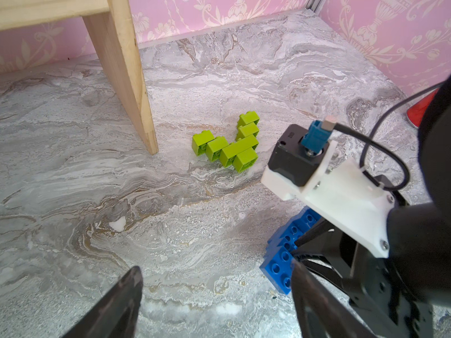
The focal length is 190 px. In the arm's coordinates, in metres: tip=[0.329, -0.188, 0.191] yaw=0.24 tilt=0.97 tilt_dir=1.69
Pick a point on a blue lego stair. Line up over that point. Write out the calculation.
Blue lego stair: at (275, 266)
Spot straight below the gripper: (195, 274)
Gap right in the image ≈ 0.078 m
Gap up in the image ≈ 0.006 m
Image right, in the arm's axes = (cos(yaw), sin(yaw)) = (cos(0.24), sin(0.24)) = (0.971, 0.238)
Image up, in the arm's axes = (-sin(yaw), cos(yaw)) = (-0.238, 0.971)
Move = gap right × image right + gap up × image up = 0.078 × (0.971, 0.238) + 0.006 × (-0.238, 0.971) = (0.074, 0.024) m
Target = tip + move = (0.329, -0.188) + (0.074, 0.024) = (0.403, -0.164) m
Distance to move = √(0.074² + 0.024²) = 0.078 m
Lined up before the move (within 0.02 m)? 0.078 ≥ 0.02, so no
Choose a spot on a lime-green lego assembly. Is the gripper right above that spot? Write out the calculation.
Lime-green lego assembly: at (249, 129)
Spot straight below the gripper: (195, 274)
Gap right in the image ≈ 0.079 m
Gap up in the image ≈ 0.205 m
Image right, in the arm's axes = (cos(yaw), sin(yaw)) = (cos(0.24), sin(0.24)) = (0.971, 0.238)
Image up, in the arm's axes = (-sin(yaw), cos(yaw)) = (-0.238, 0.971)
Move = gap right × image right + gap up × image up = 0.079 × (0.971, 0.238) + 0.205 × (-0.238, 0.971) = (0.028, 0.218) m
Target = tip + move = (0.329, -0.188) + (0.028, 0.218) = (0.357, 0.030) m
Distance to move = √(0.028² + 0.218²) = 0.220 m
Lined up (within 0.02 m)? 0.220 ≥ 0.02, so no
